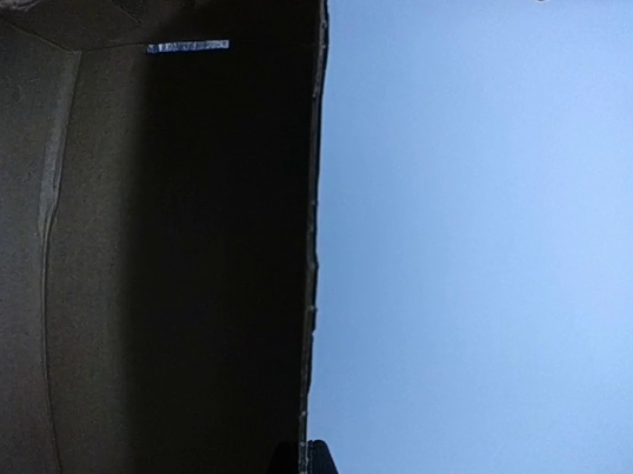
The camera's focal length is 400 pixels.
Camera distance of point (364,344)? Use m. 0.620 metres
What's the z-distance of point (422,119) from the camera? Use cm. 61.1 centimetres
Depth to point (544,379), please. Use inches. 23.4 inches
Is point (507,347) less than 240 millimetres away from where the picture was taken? no
